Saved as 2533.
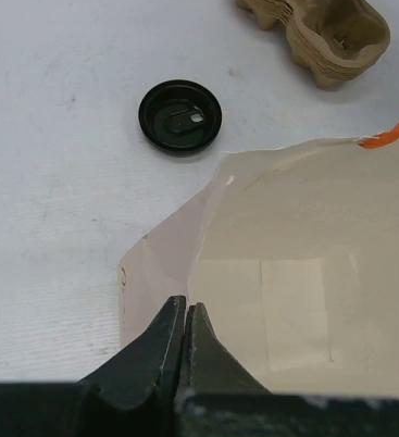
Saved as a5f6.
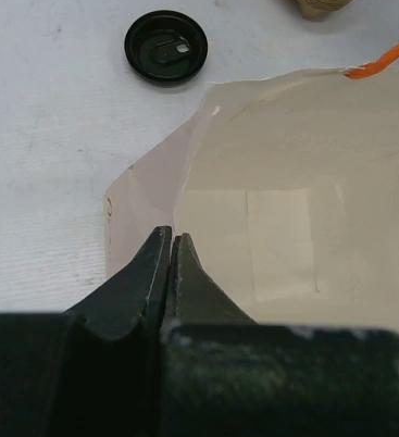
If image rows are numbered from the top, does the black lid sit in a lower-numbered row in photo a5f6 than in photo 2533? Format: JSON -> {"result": "yes"}
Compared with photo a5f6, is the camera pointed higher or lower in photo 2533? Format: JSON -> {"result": "higher"}
